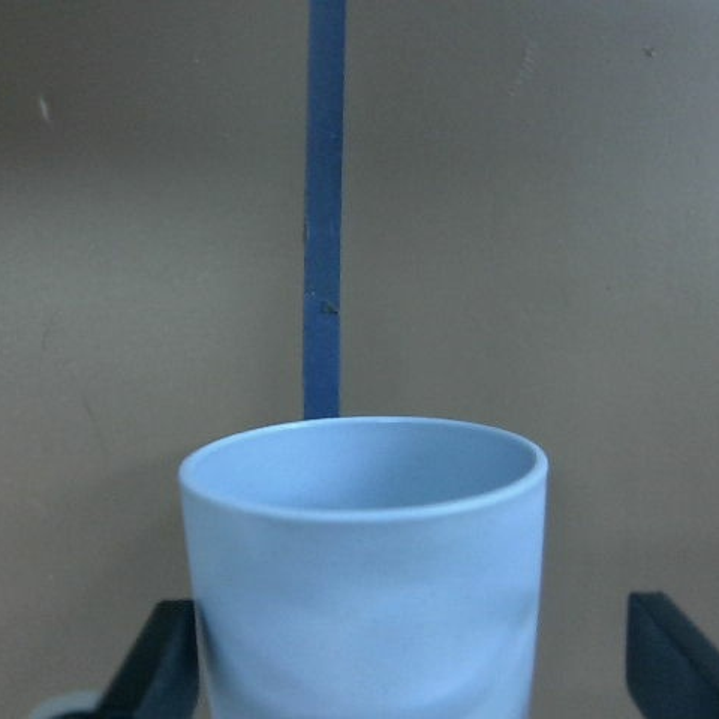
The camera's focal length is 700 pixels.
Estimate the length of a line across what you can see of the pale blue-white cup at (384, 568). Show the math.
True size ≈ 7.9 cm
Edge pixels: (190, 568), (539, 568)
Size in the image = 539 - 190 = 349 px
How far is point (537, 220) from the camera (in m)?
0.20
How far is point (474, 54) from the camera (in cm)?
19.5
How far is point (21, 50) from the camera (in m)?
0.18
